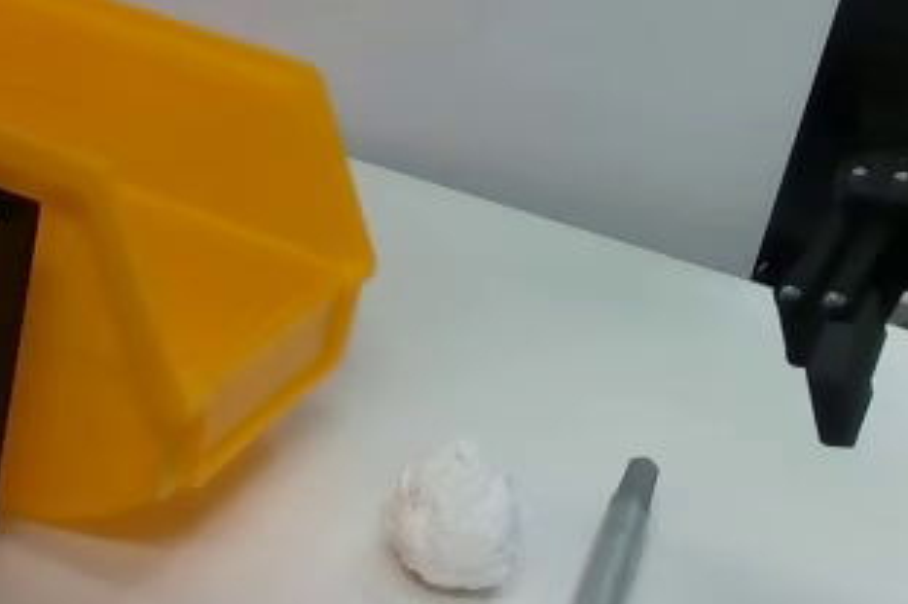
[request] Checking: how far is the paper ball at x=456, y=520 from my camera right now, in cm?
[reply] Estimated at 52.5 cm.
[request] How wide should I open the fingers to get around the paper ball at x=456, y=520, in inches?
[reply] Probably around 1.5 in.
